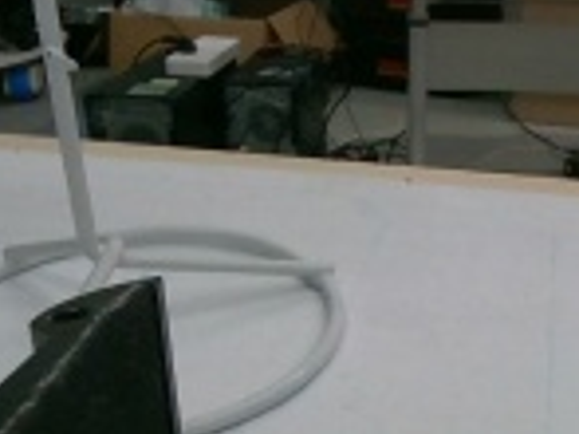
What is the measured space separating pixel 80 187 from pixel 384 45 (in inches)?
105.19

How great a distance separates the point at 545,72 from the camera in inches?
72.76

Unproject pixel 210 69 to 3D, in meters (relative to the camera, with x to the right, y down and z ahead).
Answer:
(-0.143, -0.285, 1.756)

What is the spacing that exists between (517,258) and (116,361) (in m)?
0.26

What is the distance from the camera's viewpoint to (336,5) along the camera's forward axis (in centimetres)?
288.1

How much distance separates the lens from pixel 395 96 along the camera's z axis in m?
2.81

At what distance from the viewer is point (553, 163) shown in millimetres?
2282

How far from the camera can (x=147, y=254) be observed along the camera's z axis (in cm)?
34.4

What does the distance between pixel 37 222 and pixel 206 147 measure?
4.577 feet

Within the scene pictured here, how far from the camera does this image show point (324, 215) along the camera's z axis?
1.223 feet

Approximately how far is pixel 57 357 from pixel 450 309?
0.23m

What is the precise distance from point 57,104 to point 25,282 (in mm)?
89

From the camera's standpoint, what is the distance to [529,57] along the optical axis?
1.84 metres

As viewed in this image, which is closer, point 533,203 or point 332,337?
point 332,337

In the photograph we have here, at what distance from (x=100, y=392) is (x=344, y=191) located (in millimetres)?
315

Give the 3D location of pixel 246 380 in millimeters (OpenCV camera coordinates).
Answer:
(-12, 49, 261)

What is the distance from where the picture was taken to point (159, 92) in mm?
1640

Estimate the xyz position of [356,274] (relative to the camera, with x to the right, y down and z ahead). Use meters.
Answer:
(0.026, 0.022, 0.322)

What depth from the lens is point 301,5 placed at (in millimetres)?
2808
